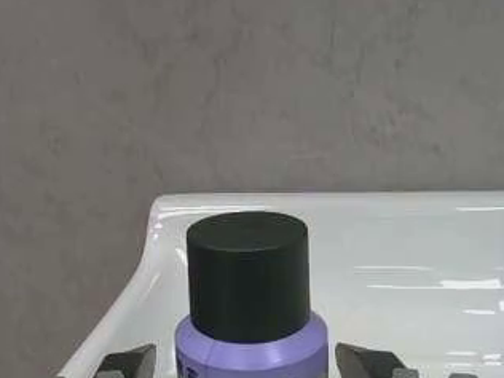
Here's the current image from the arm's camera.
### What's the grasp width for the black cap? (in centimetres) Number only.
3.2

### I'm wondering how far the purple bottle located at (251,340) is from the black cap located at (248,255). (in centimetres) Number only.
2.4

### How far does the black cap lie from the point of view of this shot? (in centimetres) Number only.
15.9

